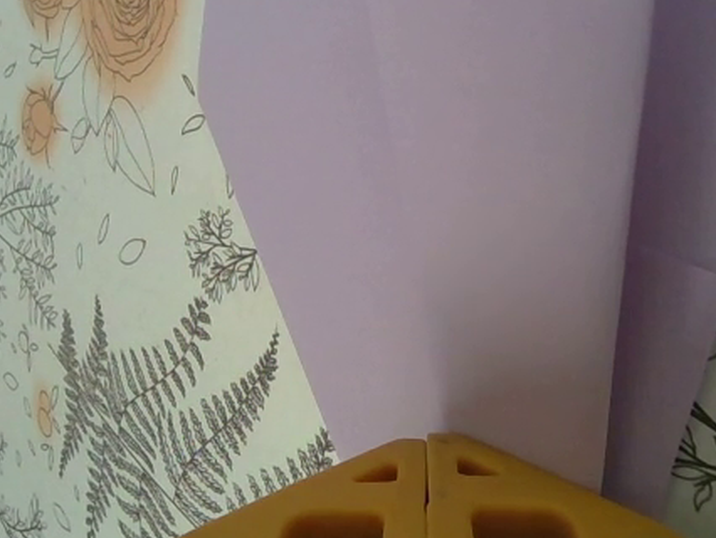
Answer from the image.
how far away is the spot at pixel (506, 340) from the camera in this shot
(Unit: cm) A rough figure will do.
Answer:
9
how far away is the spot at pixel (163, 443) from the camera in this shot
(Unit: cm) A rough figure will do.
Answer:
15
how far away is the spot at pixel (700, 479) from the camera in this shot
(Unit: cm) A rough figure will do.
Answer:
7
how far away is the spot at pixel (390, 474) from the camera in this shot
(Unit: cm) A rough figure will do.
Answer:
8
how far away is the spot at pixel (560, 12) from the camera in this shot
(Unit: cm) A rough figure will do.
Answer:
7
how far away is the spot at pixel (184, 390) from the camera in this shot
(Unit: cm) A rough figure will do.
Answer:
14
